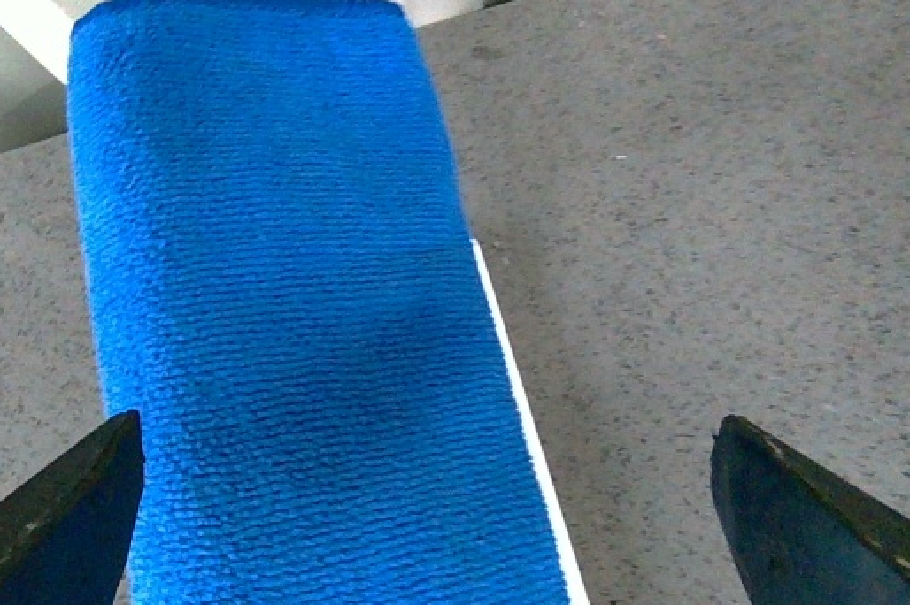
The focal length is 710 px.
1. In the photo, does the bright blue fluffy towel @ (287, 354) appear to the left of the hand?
Yes
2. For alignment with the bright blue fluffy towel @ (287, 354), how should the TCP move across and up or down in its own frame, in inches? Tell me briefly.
You'd move 1.0 in left and 0.9 in down.
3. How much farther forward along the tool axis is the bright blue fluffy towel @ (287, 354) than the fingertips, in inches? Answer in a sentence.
Projected onto the approach axis, the distance from the fingertips to the bright blue fluffy towel @ (287, 354) comes to 2.1 in.
